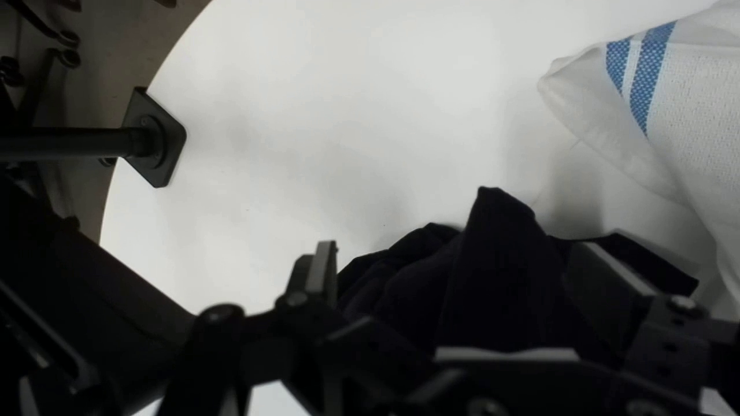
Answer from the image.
Tell me the distance from the viewpoint to the point at (182,188). Use cm. Round it.
=> 46 cm
between the point at (91,301) and the point at (92,18) which is further from camera
=> the point at (92,18)
Which one is closer to the lens, the point at (355,361) or the point at (683,252), in this image?
=> the point at (355,361)
How far away from the viewer does the point at (685,185) sit? Use cm. Round it.
=> 21 cm
